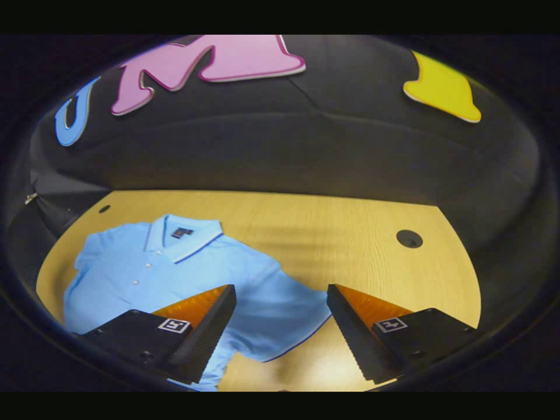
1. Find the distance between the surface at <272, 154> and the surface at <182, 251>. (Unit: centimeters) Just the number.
26
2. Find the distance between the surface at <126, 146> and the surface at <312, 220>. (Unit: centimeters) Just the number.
48
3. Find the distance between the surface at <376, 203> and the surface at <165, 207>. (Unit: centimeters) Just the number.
52
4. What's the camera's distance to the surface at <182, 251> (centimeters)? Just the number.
29
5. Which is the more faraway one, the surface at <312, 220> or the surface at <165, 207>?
surface at <165, 207>
